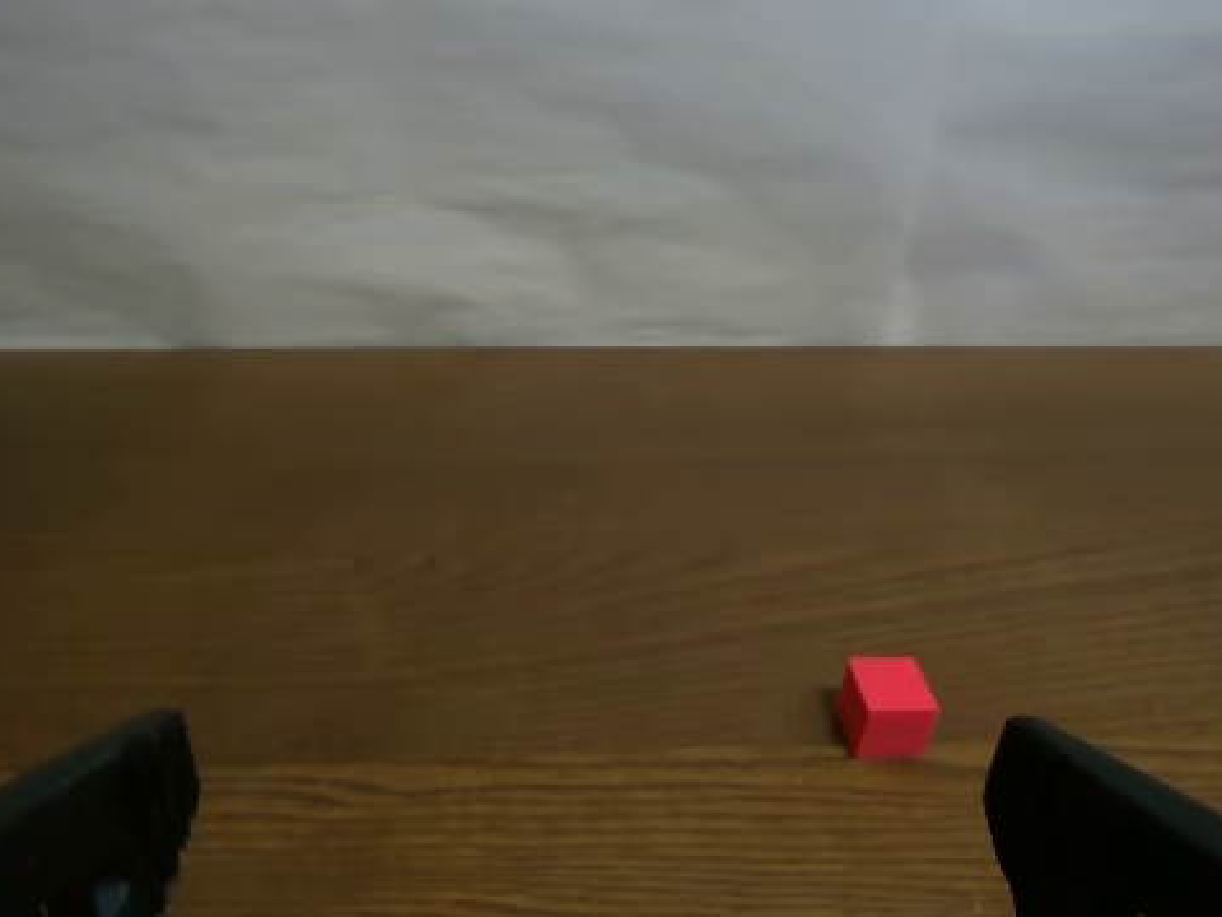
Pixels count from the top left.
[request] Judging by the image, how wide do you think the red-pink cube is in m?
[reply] 0.034 m.
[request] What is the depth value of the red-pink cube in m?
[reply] 0.301 m.
